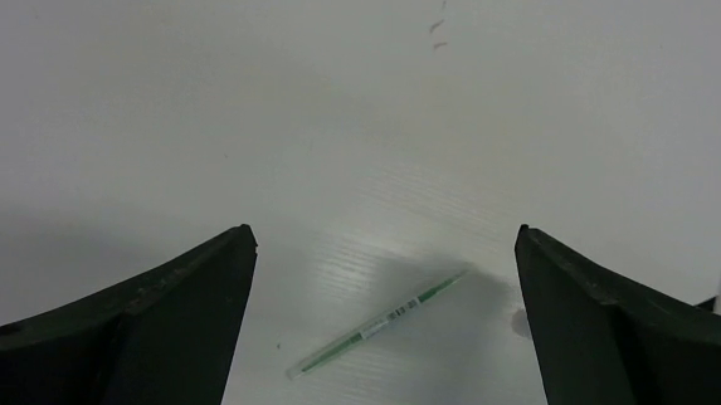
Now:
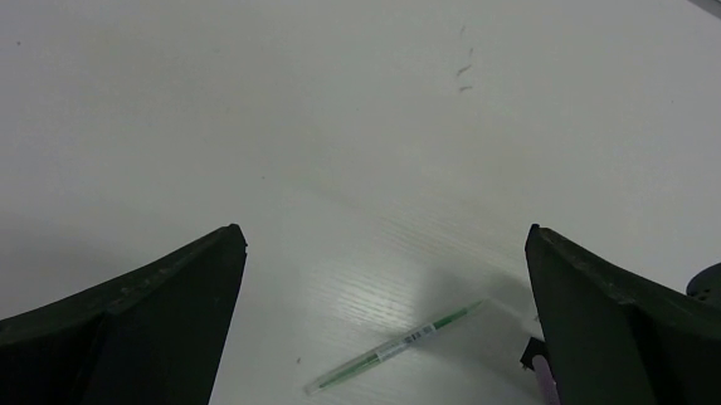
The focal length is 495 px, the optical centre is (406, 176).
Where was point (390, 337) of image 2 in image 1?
[374, 314]
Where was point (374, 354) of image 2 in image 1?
[357, 333]
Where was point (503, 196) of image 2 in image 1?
[485, 159]
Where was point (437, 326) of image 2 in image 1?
[421, 299]
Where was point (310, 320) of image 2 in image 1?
[287, 302]
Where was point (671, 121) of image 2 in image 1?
[658, 67]
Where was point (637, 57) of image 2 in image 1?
[621, 0]
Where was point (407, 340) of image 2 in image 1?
[391, 316]
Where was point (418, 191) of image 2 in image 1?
[394, 159]
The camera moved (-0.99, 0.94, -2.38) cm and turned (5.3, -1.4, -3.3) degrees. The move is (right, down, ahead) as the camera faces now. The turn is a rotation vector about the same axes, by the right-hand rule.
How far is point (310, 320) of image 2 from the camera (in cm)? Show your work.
In image 1: (287, 302)
Lens distortion: small
Without the rotation = (287, 302) rotated by (-5.3, 1.4, 3.3) degrees = (288, 344)
Shift in y = 344 − 320 = 24 px
Pixels from centre = 344 − 176 = 168 px
Depth = (focal length × move down − pixels from centre × move ahead) / shift = (495 × 0.94 − 168 × (-2.38)) / 24 = (465.3 − (-399.84)) / 24 = 865.14 / 24 = 36.0 cm
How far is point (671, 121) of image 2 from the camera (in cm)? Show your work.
In image 1: (658, 67)
Lens distortion: small
Without the rotation = (658, 67) rotated by (-5.3, 1.4, 3.3) degrees = (674, 128)
Shift in y = 128 − 121 = 7 px, too small to triangulate
Estimated depth ≈ 50.2 cm
